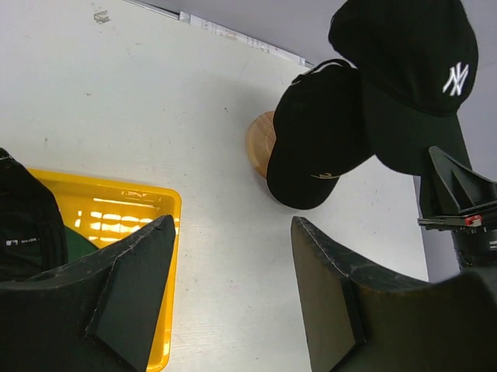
Distance between end-effector fingertips and the yellow tray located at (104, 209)? Round it. Answer: 15 inches.
Project the fingertip-to-black hat located at (321, 143) vector onto the approach axis: how long is it? Round it. Answer: 10 inches.
Should the jaws be shifted right to match up with the black hat located at (321, 143)? Yes or no? Answer: Yes.
